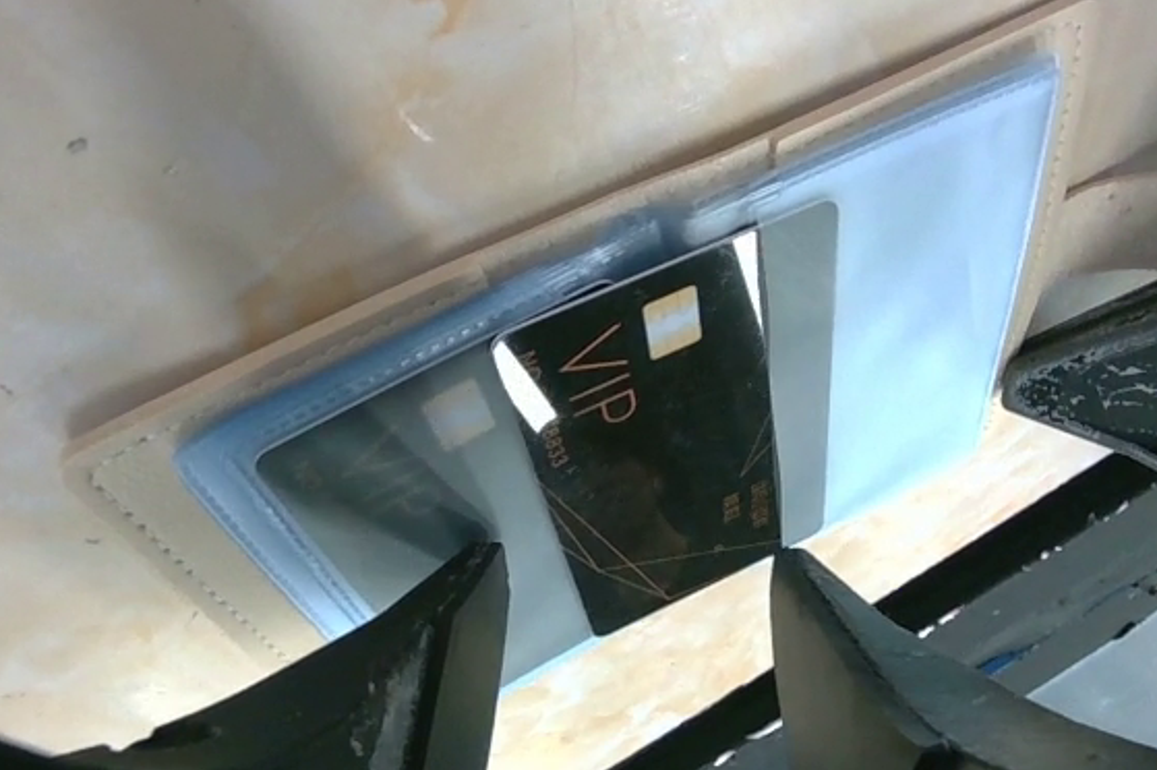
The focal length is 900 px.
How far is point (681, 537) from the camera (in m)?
0.170
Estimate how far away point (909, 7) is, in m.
0.123
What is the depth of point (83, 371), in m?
0.107
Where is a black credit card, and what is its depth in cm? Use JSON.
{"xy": [638, 367], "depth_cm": 13.6}
